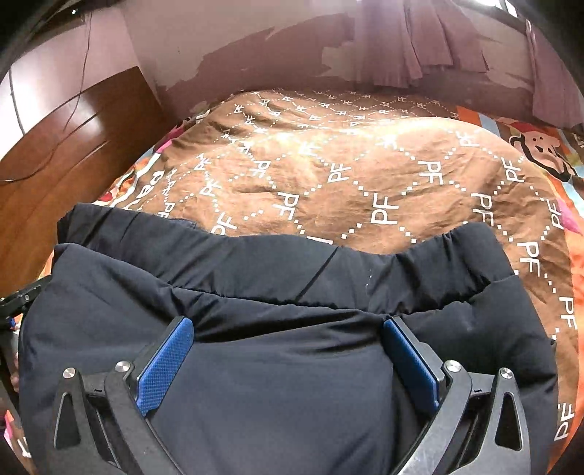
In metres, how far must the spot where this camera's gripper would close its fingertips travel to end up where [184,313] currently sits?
0.069

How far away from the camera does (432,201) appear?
182mm

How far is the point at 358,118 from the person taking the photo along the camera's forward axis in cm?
41.6

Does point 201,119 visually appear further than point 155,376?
Yes

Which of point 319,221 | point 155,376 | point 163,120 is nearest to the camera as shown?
point 155,376

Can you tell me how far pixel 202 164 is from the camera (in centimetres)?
32.0

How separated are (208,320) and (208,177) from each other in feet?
0.762

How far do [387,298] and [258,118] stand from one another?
514 millimetres

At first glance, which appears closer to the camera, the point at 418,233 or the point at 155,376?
the point at 155,376

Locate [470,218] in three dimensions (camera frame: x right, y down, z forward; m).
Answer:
(0.168, -0.032, 0.154)

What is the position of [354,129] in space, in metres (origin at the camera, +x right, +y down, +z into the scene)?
(0.096, -0.181, 0.283)

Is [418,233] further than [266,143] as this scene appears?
No

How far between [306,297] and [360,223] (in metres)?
0.112

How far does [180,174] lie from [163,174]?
8.45 inches

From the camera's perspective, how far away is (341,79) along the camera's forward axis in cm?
62.8

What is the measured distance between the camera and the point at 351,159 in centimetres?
24.2

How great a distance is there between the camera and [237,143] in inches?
13.36

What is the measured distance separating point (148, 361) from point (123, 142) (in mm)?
1081

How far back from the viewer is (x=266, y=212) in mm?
243

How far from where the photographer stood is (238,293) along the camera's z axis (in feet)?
0.451

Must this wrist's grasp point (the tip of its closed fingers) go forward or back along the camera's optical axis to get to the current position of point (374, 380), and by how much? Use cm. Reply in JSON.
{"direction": "back", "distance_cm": 4.0}

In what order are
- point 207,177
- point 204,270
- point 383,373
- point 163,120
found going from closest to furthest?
point 383,373, point 204,270, point 207,177, point 163,120

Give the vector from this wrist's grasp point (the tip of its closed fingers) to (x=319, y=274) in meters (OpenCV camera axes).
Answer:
(0.018, -0.023, 0.006)

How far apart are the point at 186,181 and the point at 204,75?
33.98 inches

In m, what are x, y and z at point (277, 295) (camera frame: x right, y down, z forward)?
(-0.006, 0.025, 0.132)

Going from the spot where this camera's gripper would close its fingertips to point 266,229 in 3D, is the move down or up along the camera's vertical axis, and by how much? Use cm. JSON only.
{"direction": "up", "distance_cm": 6.2}

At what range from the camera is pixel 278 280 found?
0.138 meters
